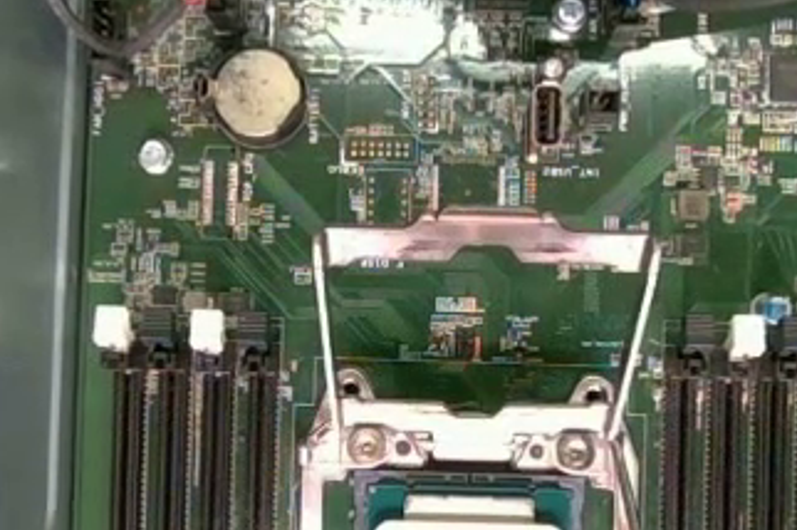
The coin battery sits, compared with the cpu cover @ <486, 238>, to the left in the photo.
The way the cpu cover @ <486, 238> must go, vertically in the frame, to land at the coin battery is up.
